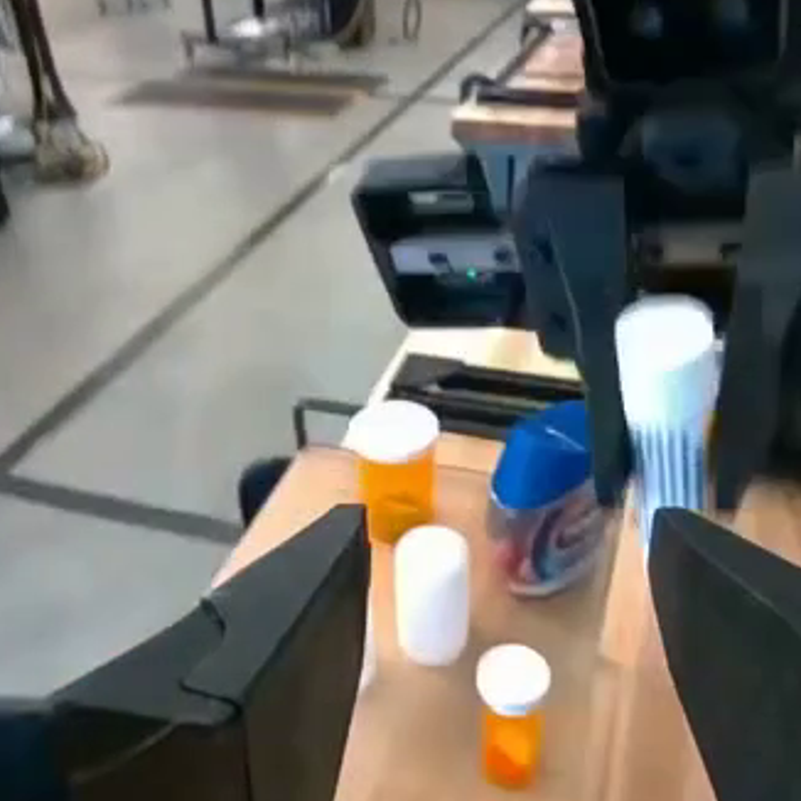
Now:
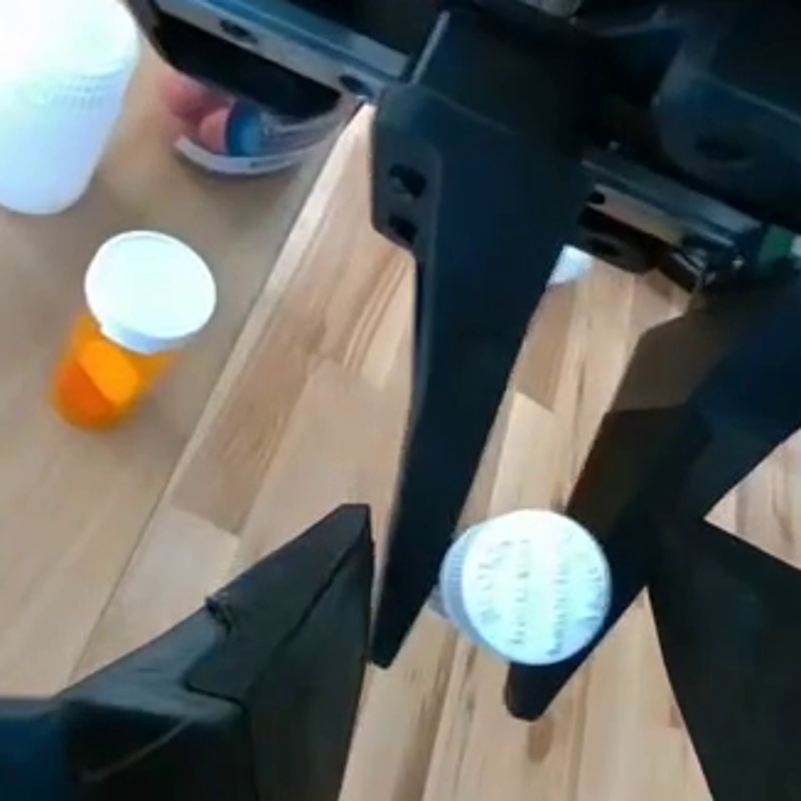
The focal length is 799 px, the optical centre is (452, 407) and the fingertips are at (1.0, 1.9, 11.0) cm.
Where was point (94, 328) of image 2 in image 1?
[491, 713]
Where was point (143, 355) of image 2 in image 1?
[524, 717]
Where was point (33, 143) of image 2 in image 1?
[433, 621]
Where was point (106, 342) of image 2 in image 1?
[501, 719]
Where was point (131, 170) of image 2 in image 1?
[490, 614]
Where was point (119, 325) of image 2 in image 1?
[502, 703]
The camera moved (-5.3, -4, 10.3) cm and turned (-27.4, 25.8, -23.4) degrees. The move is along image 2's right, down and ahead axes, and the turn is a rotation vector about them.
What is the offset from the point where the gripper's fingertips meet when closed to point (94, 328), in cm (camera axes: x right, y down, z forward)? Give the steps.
In image 1: (491, 713)
Lens distortion: small
Corrected for the turn = (491, 713) rotated by (27.4, -25.8, 23.4) degrees = (71, 243)
Shift in y = 243 − 328 = -85 px
Pixels from centre = 243 − 407 = -164 px
Depth = (focal length × move down − pixels from centre × move ahead) ÷ shift = (799 × (-4) − (-164) × 10.3) ÷ (-85) = (-3196 − (-1689.2)) ÷ (-85) = -1506.8 ÷ (-85) = 17.7 cm
Right of the camera = (x − centre x) × depth ÷ focal length = (94 − 452) × 17.7 ÷ 799 = -7.9 cm
Down from the camera = (y − centre y) × depth ÷ focal length = (328 − 407) × 17.7 ÷ 799 = -1.8 cm
Offset = (right, down, depth) − fingertips = (-7.9, -1.8, 17.7) − (1.0, 1.9, 11.0) = (-8.9, -3.7, 6.7) cm
Between the fingers? no
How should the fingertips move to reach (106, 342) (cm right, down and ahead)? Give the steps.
In image 1: (501, 719)
Lens distortion: small
Corrected for the turn = (501, 719) rotated by (27.4, -25.8, 23.4) degrees = (80, 252)
Shift in y = 252 − 342 = -90 px
Pixels from centre = 252 − 407 = -155 px
Depth = (focal length × move down − pixels from centre × move ahead) ÷ shift = (799 × (-4) − (-155) × 10.3) ÷ (-90) = (-3196 − (-1596.5)) ÷ (-90) = -1599.5 ÷ (-90) = 17.8 cm
Right of the camera = (x − centre x) × depth ÷ focal length = (106 − 452) × 17.8 ÷ 799 = -7.7 cm
Down from the camera = (y − centre y) × depth ÷ focal length = (342 − 407) × 17.8 ÷ 799 = -1.4 cm
Offset = (right, down, depth) − fingertips = (-7.7, -1.4, 17.8) − (1.0, 1.9, 11.0) = (-8.7, -3.3, 6.8) cm
Between the fingers? no
